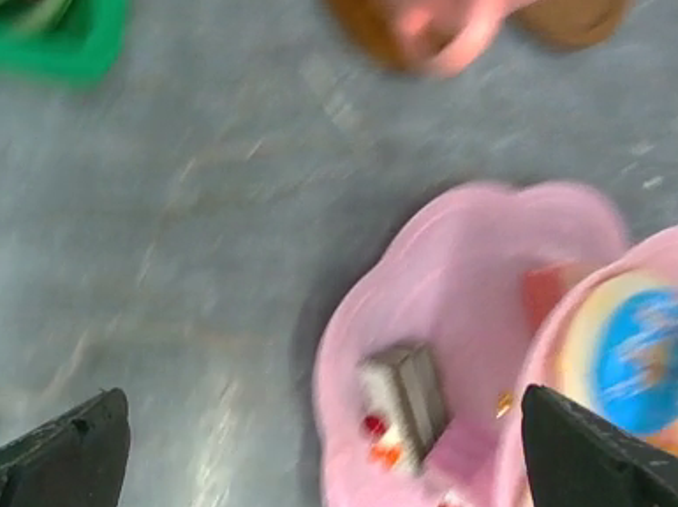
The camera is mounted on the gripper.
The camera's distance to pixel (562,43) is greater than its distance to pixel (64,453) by thirty-one centimetres.
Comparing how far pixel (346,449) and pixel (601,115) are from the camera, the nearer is pixel (346,449).
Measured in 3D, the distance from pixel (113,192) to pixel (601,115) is thirty-one centimetres.
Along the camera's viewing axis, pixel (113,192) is thirty-two centimetres out.
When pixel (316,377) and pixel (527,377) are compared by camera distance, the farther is pixel (316,377).
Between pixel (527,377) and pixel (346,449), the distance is twelve centimetres.
